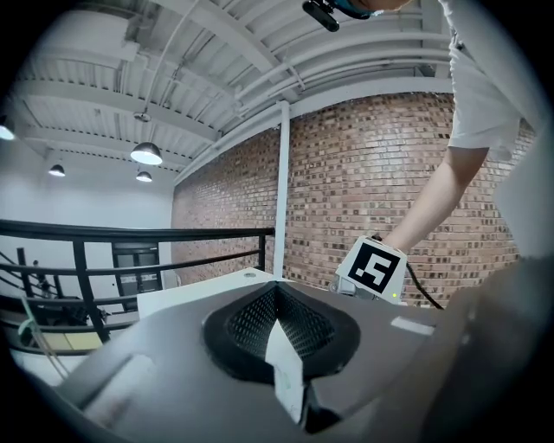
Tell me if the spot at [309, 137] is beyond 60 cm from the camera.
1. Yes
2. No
1
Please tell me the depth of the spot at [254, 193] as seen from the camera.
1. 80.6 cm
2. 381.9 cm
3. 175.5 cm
3
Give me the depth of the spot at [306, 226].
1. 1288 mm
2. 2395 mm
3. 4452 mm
1
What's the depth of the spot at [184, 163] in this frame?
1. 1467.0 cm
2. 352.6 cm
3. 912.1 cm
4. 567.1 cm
2
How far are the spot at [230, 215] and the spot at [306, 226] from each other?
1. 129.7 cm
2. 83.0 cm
1
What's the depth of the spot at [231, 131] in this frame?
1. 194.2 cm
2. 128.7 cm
1
